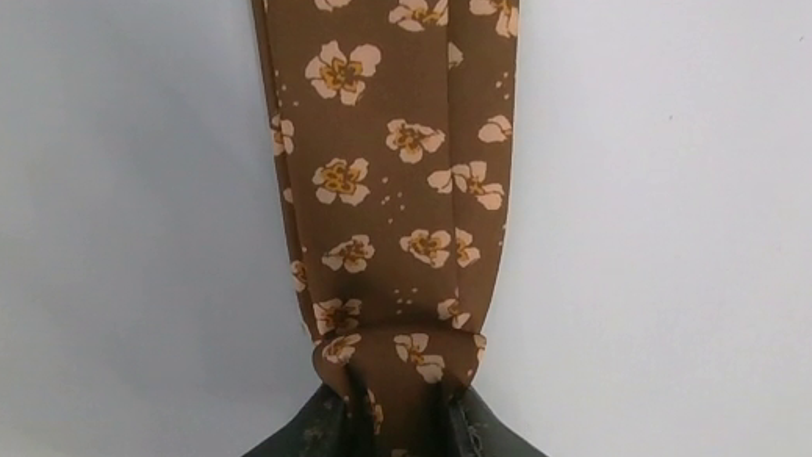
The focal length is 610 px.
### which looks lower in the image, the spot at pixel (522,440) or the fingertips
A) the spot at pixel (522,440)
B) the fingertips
A)

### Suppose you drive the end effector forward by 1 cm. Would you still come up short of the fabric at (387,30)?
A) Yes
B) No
A)

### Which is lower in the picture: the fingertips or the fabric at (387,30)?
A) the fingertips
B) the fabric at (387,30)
A)

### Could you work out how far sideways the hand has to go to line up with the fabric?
Left 0.1 cm.

